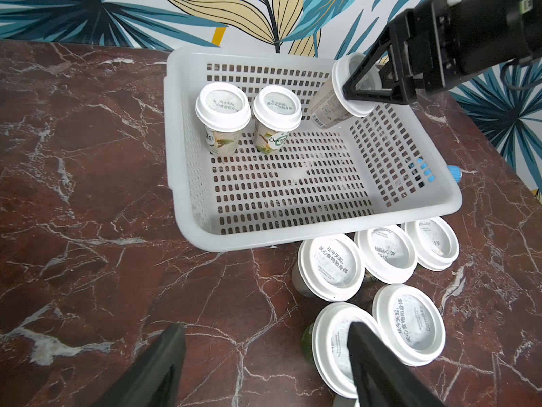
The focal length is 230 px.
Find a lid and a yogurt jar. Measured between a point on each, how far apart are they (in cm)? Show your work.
Lid: at (276, 103), depth ≈ 33.3 cm
Yogurt jar: at (222, 109), depth ≈ 30.9 cm
Offset across the image ≈ 7.6 cm
Depth offset = 33.3 − 30.9 = 2.4 cm
Total distance = √(offset across the image² + depth offset²) = √(7.6² + 2.4²) = 8.0 cm
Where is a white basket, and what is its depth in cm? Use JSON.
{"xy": [359, 175], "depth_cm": 40.8}
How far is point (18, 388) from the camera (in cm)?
20.0
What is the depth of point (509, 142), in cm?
59.3
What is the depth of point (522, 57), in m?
0.167
